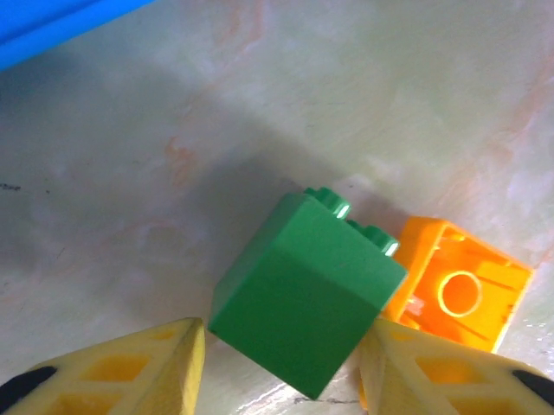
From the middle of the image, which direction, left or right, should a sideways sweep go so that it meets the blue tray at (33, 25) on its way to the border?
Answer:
Left
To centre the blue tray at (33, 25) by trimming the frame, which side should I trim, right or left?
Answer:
Right
